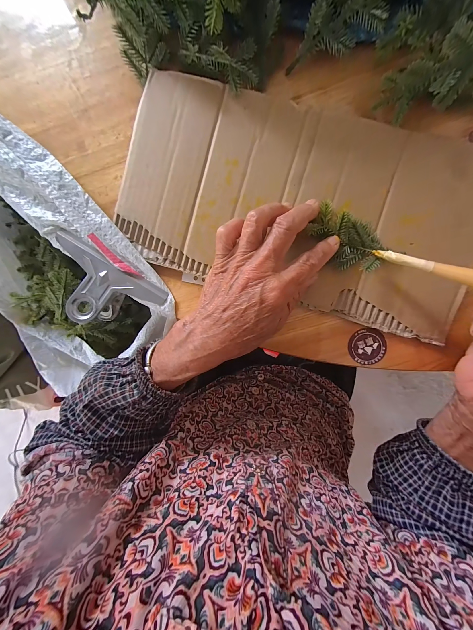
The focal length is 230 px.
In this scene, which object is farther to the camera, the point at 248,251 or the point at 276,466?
the point at 276,466

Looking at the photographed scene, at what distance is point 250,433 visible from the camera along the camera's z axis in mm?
273

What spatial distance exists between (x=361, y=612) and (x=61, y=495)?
0.220m

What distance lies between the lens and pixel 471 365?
0.603ft

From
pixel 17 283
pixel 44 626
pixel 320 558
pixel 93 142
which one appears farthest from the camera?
pixel 17 283

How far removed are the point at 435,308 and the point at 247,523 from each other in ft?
0.758

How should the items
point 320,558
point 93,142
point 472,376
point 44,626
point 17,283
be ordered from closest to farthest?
point 44,626
point 320,558
point 472,376
point 93,142
point 17,283

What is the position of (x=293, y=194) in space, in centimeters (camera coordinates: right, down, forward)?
(5.2, -11.0, 20.5)

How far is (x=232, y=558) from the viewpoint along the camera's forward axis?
0.458 ft

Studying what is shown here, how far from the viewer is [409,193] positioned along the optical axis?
0.196 m

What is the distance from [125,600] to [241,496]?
0.085m

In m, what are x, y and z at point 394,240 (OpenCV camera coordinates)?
(0.140, -0.066, 0.200)

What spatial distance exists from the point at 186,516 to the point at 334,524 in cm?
12.6

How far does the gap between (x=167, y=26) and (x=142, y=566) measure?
0.402 meters

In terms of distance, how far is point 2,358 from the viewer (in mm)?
480

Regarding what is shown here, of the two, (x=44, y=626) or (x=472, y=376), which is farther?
(x=472, y=376)

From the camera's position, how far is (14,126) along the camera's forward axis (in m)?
0.219

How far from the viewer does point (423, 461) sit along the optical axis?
0.227 metres

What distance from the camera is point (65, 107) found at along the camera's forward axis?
226 mm

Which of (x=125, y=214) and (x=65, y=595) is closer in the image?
(x=65, y=595)

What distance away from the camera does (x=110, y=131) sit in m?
0.223

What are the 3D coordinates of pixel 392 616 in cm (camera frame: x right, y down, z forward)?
(10.3, 19.8, 14.8)

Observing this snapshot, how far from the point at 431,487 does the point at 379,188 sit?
0.952 ft
